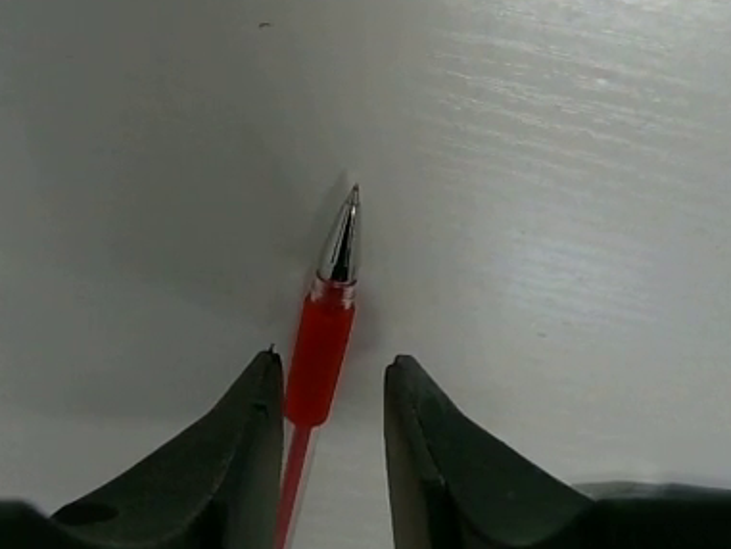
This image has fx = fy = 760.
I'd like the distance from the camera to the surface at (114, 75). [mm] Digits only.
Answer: 132
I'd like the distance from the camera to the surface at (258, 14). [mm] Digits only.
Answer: 127
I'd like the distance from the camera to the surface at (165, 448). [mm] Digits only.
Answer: 96
